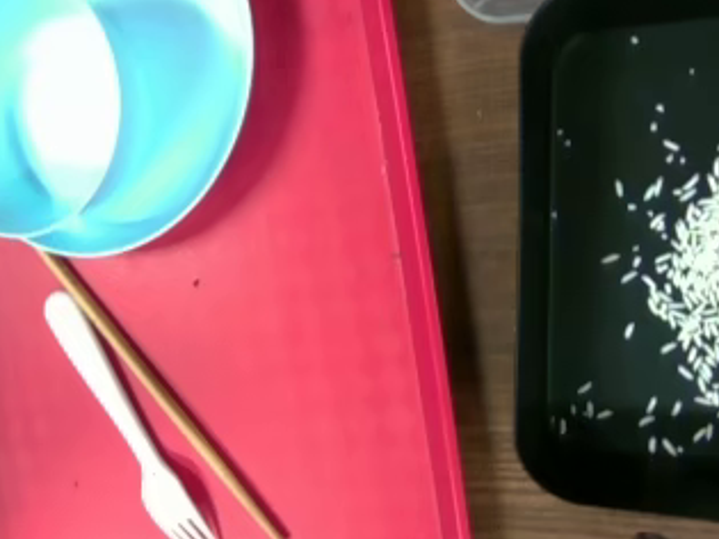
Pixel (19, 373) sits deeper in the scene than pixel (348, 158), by 6.1 cm.
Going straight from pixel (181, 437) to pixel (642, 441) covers 21.0 cm.
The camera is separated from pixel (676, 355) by 30.2 cm.
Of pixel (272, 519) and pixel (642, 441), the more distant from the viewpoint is pixel (272, 519).
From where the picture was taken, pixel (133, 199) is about 35.5 cm away.
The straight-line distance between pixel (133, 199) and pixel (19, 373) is 12.6 cm.
